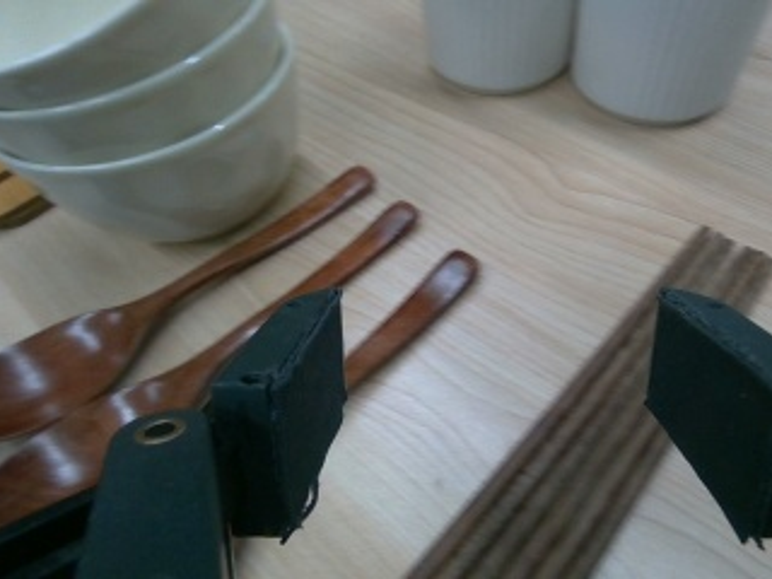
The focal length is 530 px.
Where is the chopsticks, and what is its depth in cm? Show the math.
Position in the image: (599, 396)
Edges: (561, 394), (653, 472)
Size in pixels = √((653 − 561)² + (472 − 394)²) = 121 px
Physical size ≈ 3.7 cm
Distance = focal length × physical size / size in pixels = 530 × 3.7 / 121 = 16.2 cm
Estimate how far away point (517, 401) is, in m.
0.18
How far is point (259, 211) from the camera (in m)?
0.24
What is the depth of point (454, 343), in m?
0.20
